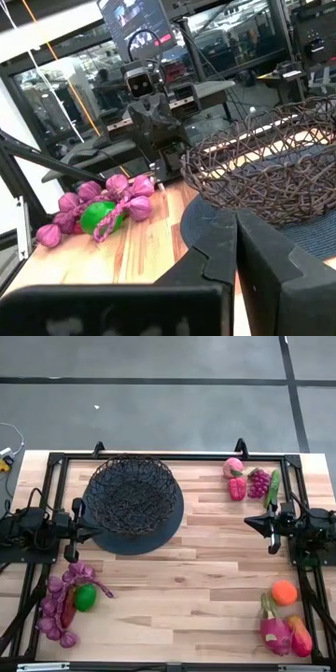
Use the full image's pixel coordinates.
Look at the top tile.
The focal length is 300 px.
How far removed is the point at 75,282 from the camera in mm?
504

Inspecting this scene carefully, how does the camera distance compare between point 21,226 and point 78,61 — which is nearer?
point 21,226

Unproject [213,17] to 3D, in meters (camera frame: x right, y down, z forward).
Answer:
(0.535, -1.764, 3.468)

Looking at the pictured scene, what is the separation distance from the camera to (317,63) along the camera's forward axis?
217.8cm

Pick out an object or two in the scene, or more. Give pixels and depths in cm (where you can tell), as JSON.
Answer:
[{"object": "basket", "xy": [288, 160]}, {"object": "lime", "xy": [99, 217], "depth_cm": 60.3}]

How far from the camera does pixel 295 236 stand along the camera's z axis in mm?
375

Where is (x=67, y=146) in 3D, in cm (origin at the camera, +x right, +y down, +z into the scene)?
(-118.1, -26.4, 380.6)

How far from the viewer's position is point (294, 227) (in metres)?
0.393

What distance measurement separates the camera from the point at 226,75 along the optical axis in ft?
12.035

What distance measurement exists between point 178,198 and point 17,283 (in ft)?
1.095

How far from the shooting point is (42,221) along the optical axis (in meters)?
0.781

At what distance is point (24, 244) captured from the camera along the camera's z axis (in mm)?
702

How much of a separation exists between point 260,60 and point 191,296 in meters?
4.008

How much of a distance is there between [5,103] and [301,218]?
367.5 cm

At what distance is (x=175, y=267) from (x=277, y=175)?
32.7cm

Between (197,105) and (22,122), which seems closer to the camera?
(197,105)

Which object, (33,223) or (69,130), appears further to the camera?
(69,130)

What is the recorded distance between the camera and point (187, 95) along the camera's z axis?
60.4 cm
